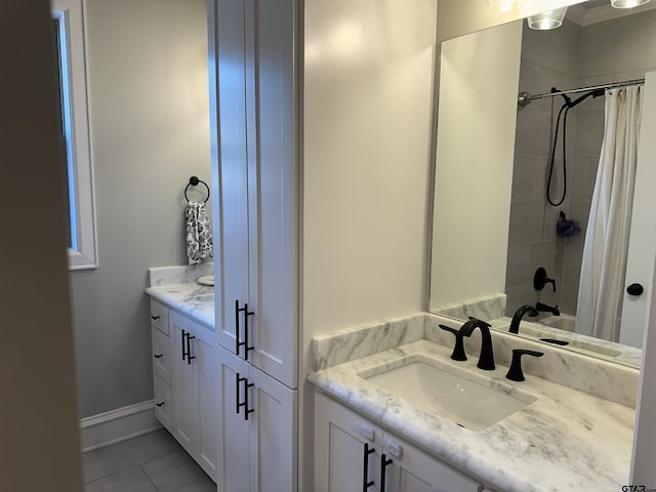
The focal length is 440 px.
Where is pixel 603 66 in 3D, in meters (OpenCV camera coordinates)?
(0.86, -0.56, 1.36)

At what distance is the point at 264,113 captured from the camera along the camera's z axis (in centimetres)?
148

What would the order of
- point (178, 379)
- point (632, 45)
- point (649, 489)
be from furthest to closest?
point (178, 379) > point (632, 45) > point (649, 489)

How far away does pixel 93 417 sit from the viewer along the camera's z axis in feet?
8.52

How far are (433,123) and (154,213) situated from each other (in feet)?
5.95

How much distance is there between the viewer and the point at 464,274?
5.89ft

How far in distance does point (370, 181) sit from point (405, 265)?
1.27 ft

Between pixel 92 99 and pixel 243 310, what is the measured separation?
1.66m

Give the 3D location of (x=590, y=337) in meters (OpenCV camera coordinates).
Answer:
(0.85, 0.30, 1.40)

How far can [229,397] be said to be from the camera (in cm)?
186

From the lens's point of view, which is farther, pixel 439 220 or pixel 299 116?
pixel 439 220

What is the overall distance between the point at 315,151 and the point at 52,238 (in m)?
1.10

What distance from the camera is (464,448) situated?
3.35 feet

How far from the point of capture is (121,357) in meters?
2.68

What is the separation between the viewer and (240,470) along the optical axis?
182 cm

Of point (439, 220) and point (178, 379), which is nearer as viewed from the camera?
point (439, 220)

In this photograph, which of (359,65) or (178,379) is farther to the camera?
(178,379)

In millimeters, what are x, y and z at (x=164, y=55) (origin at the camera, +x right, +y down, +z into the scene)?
(-996, -1158, 2652)

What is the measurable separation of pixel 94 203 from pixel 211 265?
0.83 m

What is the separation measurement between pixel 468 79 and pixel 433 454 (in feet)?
4.46

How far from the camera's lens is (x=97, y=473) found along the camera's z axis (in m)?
2.37

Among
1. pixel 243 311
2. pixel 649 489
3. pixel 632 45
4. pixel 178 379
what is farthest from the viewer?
pixel 178 379

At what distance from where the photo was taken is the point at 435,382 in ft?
5.16
